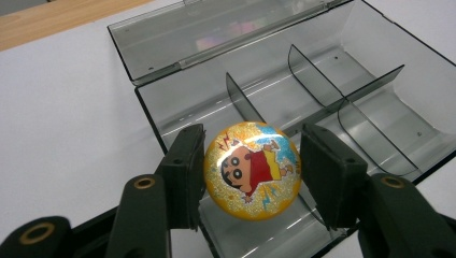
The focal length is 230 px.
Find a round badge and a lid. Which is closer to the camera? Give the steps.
Round badge: at (252, 161), depth ≈ 8.6 cm
Lid: at (170, 39), depth ≈ 22.0 cm
Comparison: 8.6 < 22.0
Answer: round badge
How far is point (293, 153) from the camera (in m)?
0.09
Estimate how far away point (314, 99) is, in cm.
18.4
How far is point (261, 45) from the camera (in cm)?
16.9
